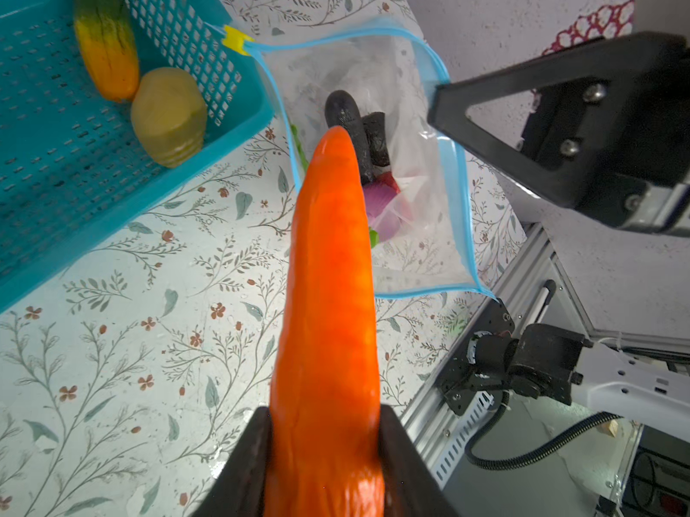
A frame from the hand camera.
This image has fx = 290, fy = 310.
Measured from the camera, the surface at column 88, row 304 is 262 millimetres away.
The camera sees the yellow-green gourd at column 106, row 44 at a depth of 249 millimetres.
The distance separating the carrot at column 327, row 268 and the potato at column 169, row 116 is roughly 271 millimetres.
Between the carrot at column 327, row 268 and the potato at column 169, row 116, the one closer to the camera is the carrot.
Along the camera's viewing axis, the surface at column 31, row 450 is 234 millimetres out.
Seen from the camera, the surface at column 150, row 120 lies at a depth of 259 millimetres.
